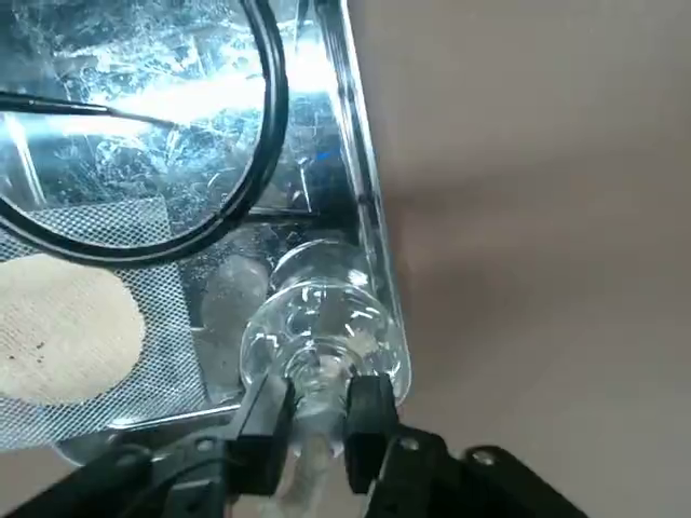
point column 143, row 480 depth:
9 cm
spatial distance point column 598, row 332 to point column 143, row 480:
25 cm
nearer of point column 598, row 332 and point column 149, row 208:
Point column 149, row 208
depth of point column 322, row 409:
13 cm
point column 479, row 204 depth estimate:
22 cm
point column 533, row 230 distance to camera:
23 cm
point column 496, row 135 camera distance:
21 cm
